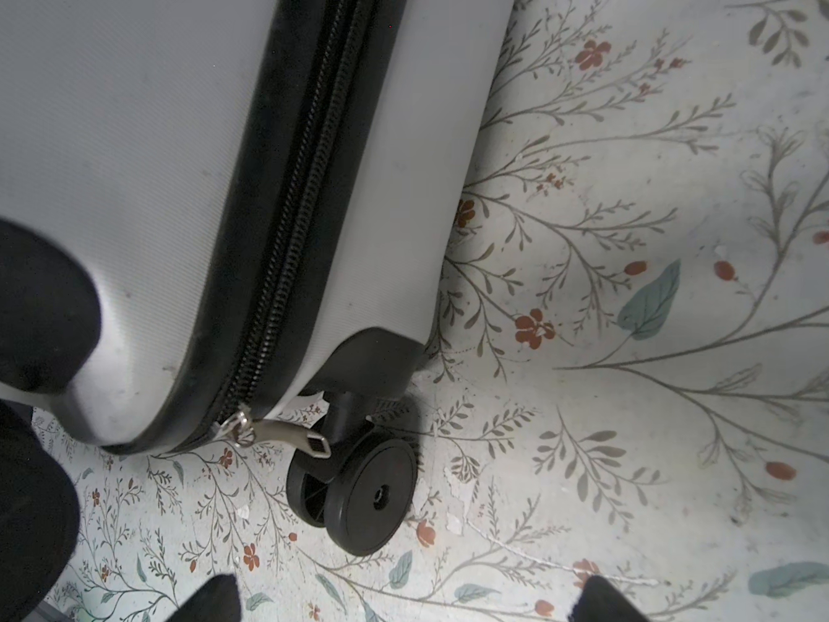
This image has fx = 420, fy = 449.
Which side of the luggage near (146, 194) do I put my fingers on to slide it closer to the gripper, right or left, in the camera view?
Left
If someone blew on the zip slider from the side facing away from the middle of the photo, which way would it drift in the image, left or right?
Right
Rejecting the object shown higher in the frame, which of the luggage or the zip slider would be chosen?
The zip slider
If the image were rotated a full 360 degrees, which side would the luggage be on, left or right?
Left
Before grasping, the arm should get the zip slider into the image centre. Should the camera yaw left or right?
Left
